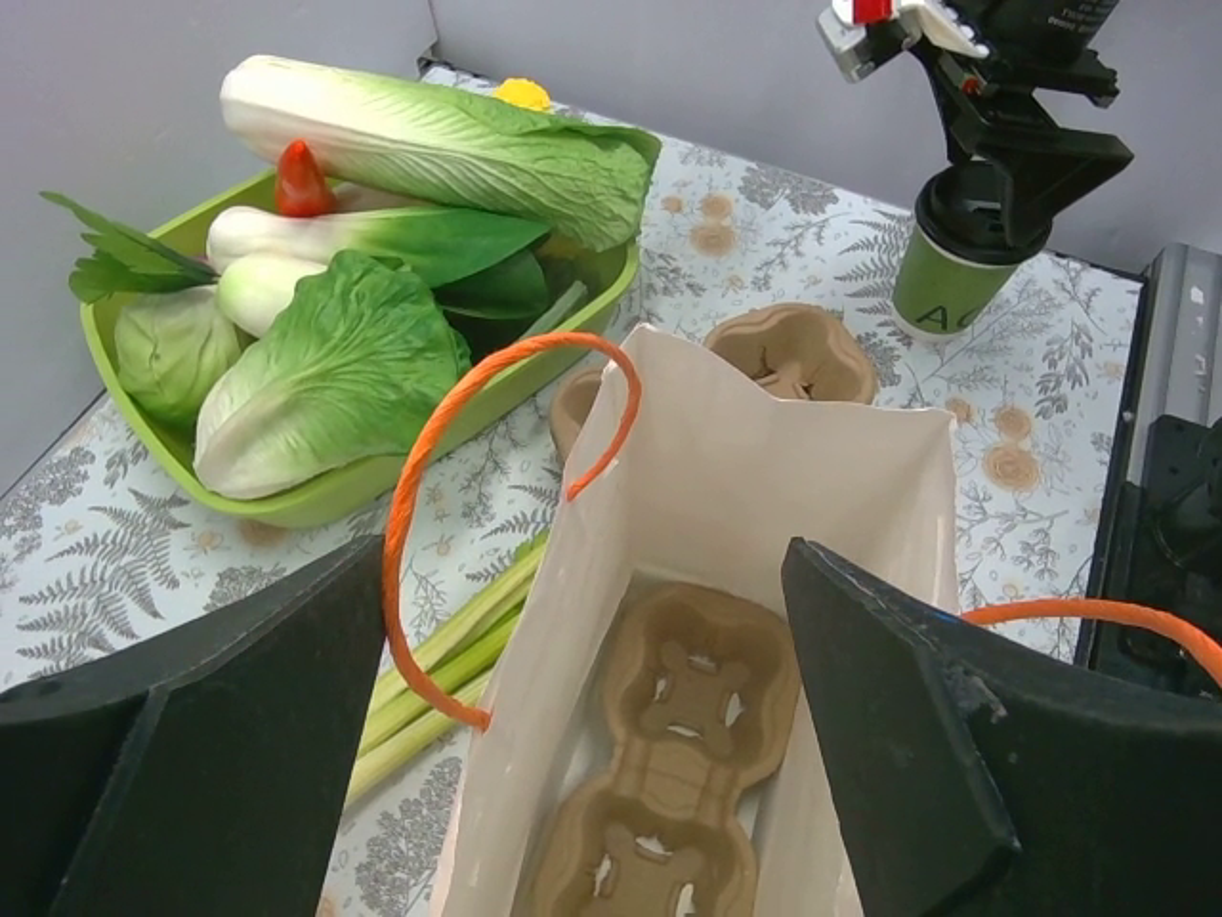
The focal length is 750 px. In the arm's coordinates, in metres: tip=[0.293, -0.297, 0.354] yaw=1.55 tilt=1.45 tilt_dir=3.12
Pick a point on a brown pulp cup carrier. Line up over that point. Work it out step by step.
Brown pulp cup carrier: at (701, 682)
Spot straight below the gripper: (597, 798)
Offset right in the image ≈ 0.063 m
Offset up in the image ≈ 0.067 m
Image right, in the arm's axes = (cos(yaw), sin(yaw)) = (cos(1.55), sin(1.55)) = (0.021, 1.000)
Image up, in the arm's axes = (-sin(yaw), cos(yaw)) = (-1.000, 0.021)
Move = offset right · image right + offset up · image up = 0.063 · (0.021, 1.000) + 0.067 · (-1.000, 0.021) = (-0.066, 0.064) m
New position = tip + move = (0.293, -0.297) + (-0.066, 0.064) = (0.227, -0.233) m
Distance to move = √((-0.066)² + 0.064²) = 0.092 m
Already lined up (within 0.02 m)? 0.092 ≥ 0.02, so no
